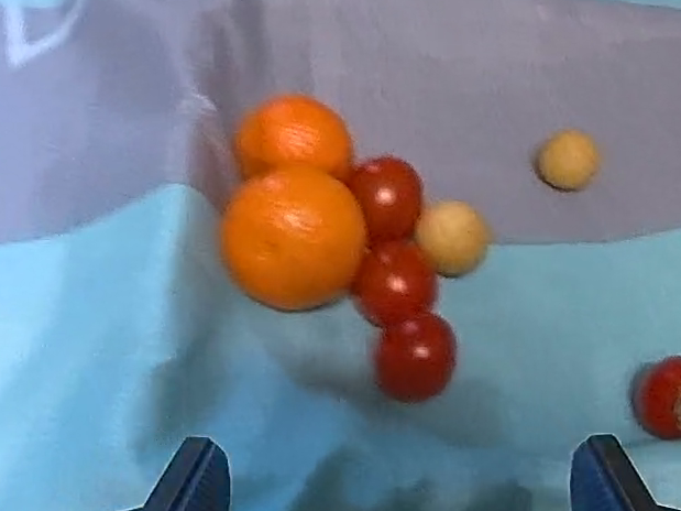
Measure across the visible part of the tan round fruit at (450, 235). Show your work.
Real size ≈ 2.7 cm
Edge pixels: (424, 209), (479, 264)
Apparent size = √((479 − 424)² + (264 − 209)²) = 78 px
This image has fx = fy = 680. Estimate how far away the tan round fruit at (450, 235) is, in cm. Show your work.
Distance from the camera = focal length × real size / apparent size = 680 × 2.7 / 78 = 23.5 cm
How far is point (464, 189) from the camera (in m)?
0.277
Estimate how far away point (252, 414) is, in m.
0.179
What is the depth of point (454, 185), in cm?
27.8
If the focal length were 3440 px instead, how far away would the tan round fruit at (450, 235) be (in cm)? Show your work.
Distance from the camera = focal length × real size / apparent size = 3440 × 2.7 / 78 = 119.1 cm
